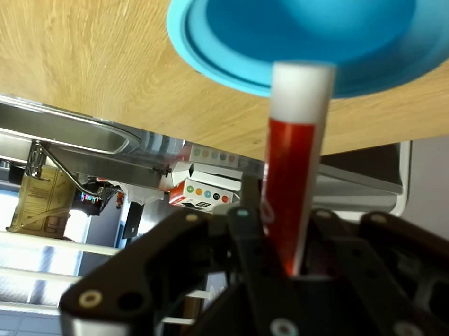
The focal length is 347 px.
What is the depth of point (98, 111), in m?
0.53
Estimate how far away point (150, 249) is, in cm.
10.4
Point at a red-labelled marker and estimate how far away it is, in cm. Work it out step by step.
Pixel: (293, 171)
Edges: (264, 165), (316, 170)
Size in the image = √((316 - 264)² + (170 - 165)²) = 52 px
True size ≈ 1.8 cm
Depth = focal length · true size / size in the image = 347 · 1.8 / 52 = 12.0 cm
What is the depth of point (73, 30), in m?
0.30
